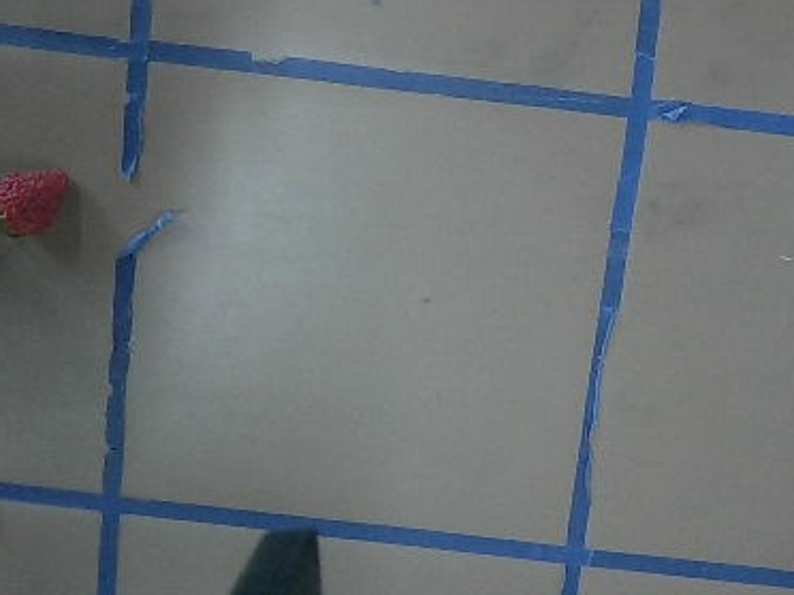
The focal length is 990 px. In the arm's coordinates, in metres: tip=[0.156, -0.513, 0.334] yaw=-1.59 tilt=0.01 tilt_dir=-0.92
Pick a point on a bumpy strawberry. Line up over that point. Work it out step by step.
Bumpy strawberry: at (28, 197)
Spot straight below the gripper: (567, 238)
Error right in the picture ≈ -0.254 m
Error up in the picture ≈ 0.030 m
Picture right, in the arm's axes = (cos(yaw), sin(yaw)) = (cos(-1.59), sin(-1.59)) = (-0.019, -1.000)
Picture up, in the arm's axes = (-sin(yaw), cos(yaw)) = (1.000, -0.019)
Move = error right × picture right + error up × picture up = -0.254 × (-0.019, -1.000) + 0.030 × (1.000, -0.019) = (0.035, 0.253) m
Goal = tip + move = (0.156, -0.513) + (0.035, 0.253) = (0.191, -0.260) m
Length of the move = √(0.035² + 0.253²) = 0.255 m
Already lined up (within 0.02 m)? 0.255 ≥ 0.02, so no
